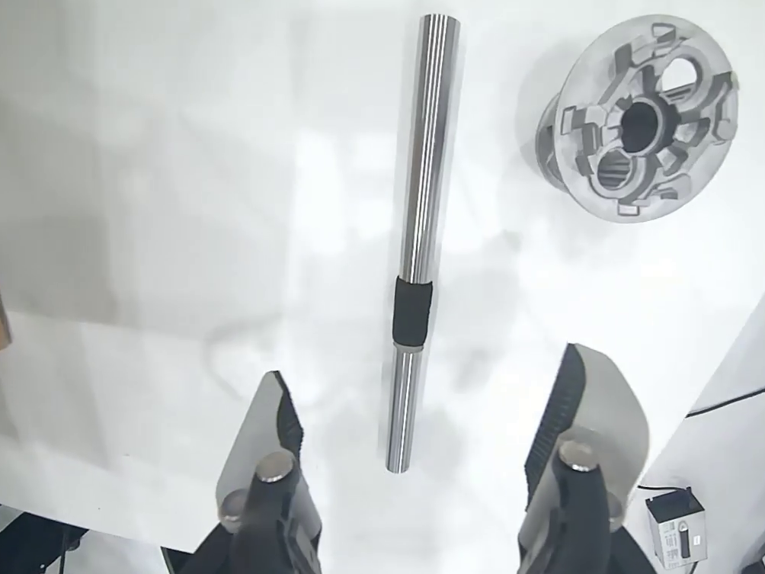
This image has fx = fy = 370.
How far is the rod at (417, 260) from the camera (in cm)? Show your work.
Actual size ≈ 23.6 cm
Opposite edges: (398, 473), (441, 15)
Apparent size = √((441 − 398)² + (473 − 15)²) = 460 px
Distance from the camera = focal length × actual size ÷ apparent size = 370 × 23.6 ÷ 460 = 19.0 cm
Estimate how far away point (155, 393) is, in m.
0.232
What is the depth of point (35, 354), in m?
0.221
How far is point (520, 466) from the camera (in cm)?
24.8
